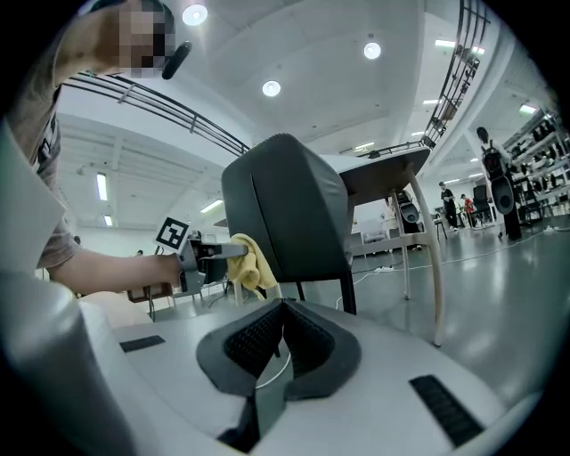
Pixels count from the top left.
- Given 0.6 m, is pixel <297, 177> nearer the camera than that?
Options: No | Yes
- Yes
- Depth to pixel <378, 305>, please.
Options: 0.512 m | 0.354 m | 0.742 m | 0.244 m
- 0.742 m
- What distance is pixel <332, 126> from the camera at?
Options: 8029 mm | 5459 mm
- 5459 mm
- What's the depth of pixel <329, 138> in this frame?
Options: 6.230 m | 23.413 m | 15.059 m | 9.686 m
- 6.230 m
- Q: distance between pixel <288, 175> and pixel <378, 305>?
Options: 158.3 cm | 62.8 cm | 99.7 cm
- 99.7 cm
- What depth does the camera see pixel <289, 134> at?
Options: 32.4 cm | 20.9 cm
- 32.4 cm
